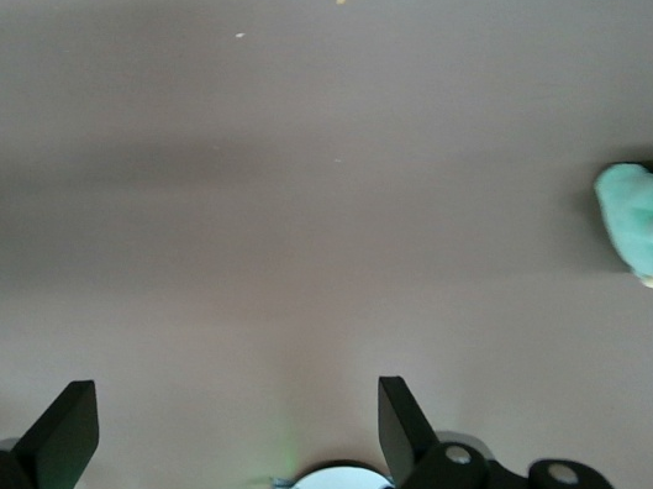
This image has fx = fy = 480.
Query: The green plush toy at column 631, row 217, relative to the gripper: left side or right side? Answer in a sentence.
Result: Relative to the end effector, the green plush toy at column 631, row 217 falls on the right.
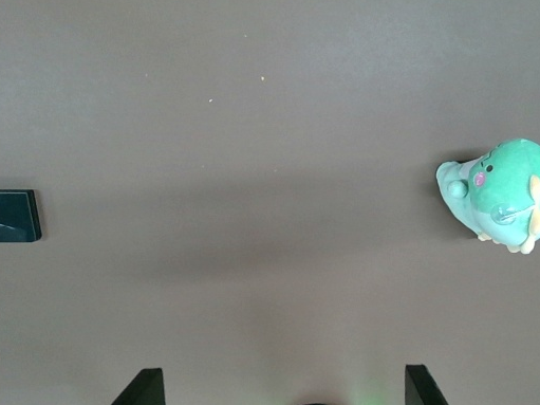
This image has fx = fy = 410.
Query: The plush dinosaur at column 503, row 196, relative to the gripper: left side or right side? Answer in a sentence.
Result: Relative to the end effector, the plush dinosaur at column 503, row 196 falls on the right.
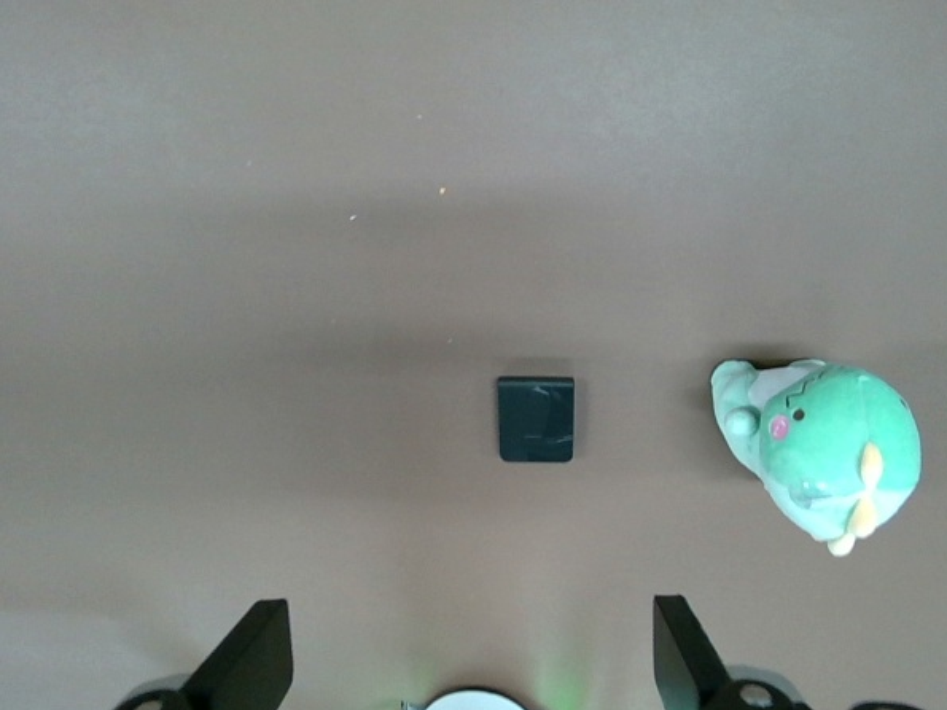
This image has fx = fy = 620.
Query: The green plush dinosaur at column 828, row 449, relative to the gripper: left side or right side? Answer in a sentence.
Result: Relative to the end effector, the green plush dinosaur at column 828, row 449 falls on the right.
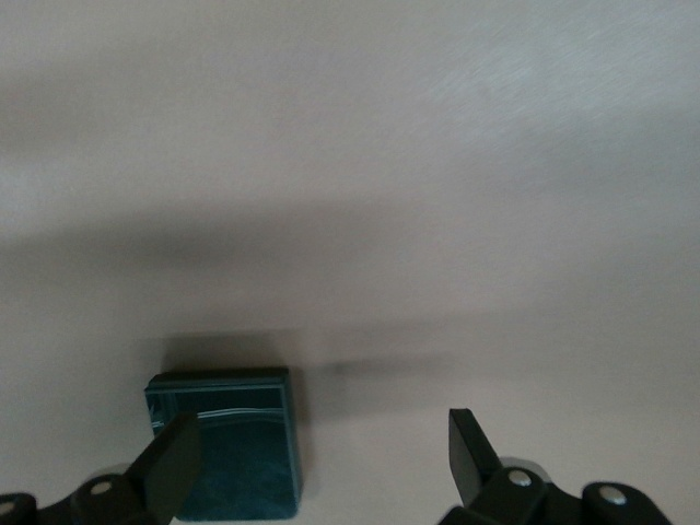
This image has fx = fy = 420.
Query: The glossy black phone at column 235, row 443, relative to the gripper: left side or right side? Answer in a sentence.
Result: Relative to the end effector, the glossy black phone at column 235, row 443 falls on the left.
